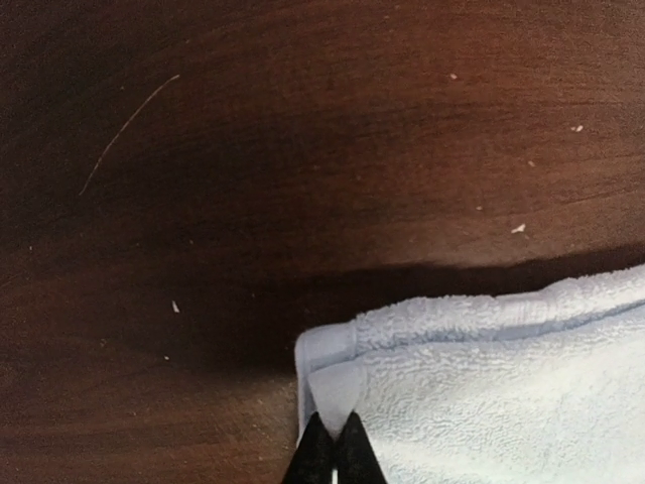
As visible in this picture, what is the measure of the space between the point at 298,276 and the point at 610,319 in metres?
0.13

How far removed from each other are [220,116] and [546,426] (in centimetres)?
17.0

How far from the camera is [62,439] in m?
0.12

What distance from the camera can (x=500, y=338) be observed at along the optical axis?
0.10 meters

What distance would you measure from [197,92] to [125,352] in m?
0.10

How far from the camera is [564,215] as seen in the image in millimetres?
105

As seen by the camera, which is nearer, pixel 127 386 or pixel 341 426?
pixel 341 426

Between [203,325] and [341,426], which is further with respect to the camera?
[203,325]

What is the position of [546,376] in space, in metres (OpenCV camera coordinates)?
(0.082, 0.047, 0.105)

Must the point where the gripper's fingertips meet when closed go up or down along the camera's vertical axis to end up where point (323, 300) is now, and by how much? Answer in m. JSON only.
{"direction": "up", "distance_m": 0.037}

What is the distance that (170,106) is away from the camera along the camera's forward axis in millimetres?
94

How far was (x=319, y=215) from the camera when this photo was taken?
0.10m

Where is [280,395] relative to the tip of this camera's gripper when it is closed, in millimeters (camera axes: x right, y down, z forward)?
(-19, -1, 22)

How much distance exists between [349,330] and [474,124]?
0.08 m

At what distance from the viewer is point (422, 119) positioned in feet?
0.32

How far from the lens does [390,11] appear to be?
9.0 centimetres

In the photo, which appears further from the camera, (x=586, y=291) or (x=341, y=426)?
(x=586, y=291)

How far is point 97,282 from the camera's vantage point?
4.14 inches

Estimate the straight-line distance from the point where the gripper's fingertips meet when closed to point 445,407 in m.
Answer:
0.04

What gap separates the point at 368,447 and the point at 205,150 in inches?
3.76

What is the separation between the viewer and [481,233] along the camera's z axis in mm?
106

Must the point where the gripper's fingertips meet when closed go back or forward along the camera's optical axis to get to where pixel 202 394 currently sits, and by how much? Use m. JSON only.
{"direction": "forward", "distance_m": 0.022}

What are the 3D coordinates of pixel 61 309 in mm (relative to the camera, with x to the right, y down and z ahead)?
(-109, 23, 107)

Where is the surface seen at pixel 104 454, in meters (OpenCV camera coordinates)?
(-0.113, 0.101, 0.123)

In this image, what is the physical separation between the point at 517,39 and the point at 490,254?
0.08 m
